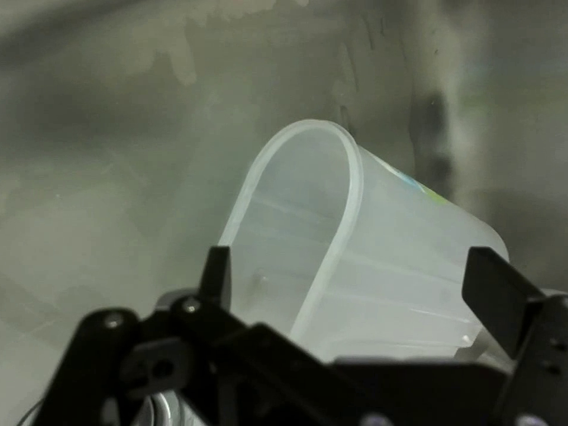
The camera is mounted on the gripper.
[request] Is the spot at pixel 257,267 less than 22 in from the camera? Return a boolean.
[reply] True
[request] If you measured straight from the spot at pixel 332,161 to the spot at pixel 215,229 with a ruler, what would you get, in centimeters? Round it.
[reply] 9 cm.
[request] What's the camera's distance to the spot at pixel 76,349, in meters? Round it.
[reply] 0.10 m.
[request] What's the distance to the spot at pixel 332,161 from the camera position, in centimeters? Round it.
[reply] 28 cm.
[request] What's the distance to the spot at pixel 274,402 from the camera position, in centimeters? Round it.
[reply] 8 cm.
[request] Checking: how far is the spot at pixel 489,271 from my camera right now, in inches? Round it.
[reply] 6 in.
